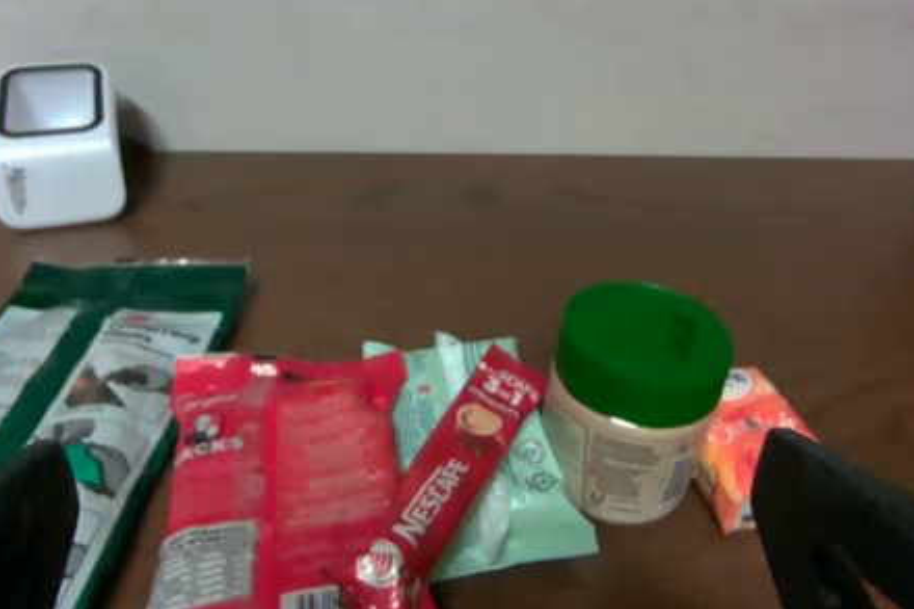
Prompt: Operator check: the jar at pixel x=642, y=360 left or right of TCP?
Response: Right.

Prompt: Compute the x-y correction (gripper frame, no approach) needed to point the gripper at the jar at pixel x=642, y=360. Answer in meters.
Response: 0.088 m right and 0.069 m down.

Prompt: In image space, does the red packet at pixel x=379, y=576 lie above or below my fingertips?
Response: Below.

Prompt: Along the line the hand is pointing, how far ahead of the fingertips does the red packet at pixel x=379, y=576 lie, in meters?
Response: 0.088 m.

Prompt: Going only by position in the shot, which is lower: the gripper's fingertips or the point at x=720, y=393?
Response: The gripper's fingertips.

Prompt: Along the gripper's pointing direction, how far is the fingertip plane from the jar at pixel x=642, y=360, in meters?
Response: 0.138 m.

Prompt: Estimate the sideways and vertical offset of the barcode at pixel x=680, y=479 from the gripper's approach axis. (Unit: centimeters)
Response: 11.2 cm right and 12.7 cm down.

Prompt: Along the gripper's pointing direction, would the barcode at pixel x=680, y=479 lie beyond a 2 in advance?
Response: Yes.

